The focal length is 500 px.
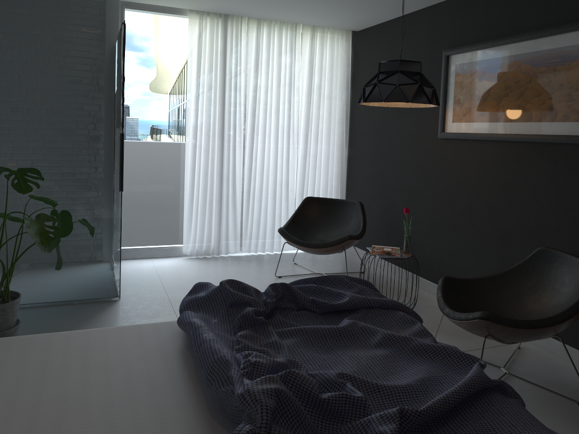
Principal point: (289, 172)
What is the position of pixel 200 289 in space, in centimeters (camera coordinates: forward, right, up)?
(230, -41, -54)

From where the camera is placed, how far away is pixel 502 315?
117 inches

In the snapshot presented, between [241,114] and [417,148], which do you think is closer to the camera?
[417,148]

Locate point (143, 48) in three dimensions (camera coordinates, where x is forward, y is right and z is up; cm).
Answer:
(492, -143, 122)

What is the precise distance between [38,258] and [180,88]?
2.21 metres

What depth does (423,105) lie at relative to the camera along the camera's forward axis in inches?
154

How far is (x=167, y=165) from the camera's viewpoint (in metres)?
5.10

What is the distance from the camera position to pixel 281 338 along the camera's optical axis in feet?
6.43

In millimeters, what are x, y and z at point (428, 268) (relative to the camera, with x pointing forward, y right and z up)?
(4333, 1204, -835)

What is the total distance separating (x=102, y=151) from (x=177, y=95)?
1.55m

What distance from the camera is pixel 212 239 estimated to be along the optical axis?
17.2 feet

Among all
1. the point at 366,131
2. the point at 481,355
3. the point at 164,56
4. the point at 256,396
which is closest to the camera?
the point at 256,396

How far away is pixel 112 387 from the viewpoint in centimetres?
170

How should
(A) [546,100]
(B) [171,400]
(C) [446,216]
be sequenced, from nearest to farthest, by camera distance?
(B) [171,400] → (A) [546,100] → (C) [446,216]

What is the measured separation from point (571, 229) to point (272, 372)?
2.32 meters

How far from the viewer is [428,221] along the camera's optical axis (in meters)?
4.33

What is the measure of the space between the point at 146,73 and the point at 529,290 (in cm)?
385

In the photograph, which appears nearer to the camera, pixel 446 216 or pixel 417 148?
pixel 446 216

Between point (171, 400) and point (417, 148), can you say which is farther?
point (417, 148)

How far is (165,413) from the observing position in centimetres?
156

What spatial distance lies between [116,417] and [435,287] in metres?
3.23

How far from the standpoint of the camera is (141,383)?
173cm

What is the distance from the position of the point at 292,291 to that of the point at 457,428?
95 centimetres
